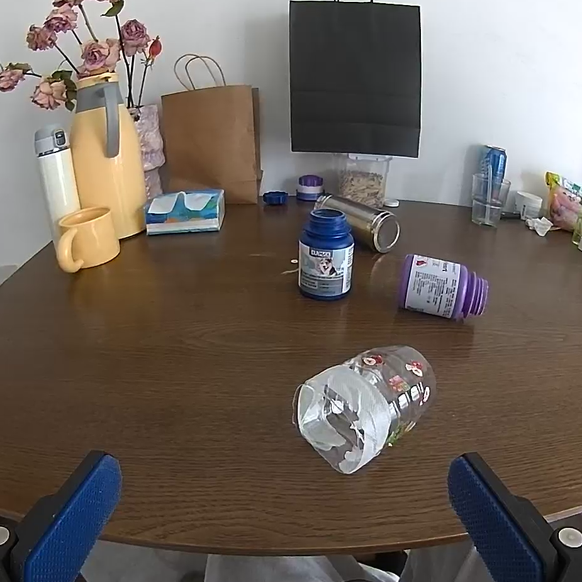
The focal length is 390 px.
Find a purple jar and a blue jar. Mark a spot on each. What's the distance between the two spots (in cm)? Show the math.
Purple jar: pixel (440, 286), depth ≈ 38.7 cm
Blue jar: pixel (324, 262), depth ≈ 42.2 cm
Offset across the image ≈ 12.5 cm
Depth offset = 42.2 − 38.7 = 3.5 cm
Straight-line distance = √(offset across the image² + depth offset²) = √(12.5² + 3.5²) = 13.0 cm
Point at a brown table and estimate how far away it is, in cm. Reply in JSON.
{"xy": [159, 344], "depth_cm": 38.5}
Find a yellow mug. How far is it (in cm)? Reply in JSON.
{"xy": [87, 236], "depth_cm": 51.8}
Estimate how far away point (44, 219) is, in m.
0.873
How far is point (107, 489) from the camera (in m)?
0.095
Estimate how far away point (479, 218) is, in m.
0.723
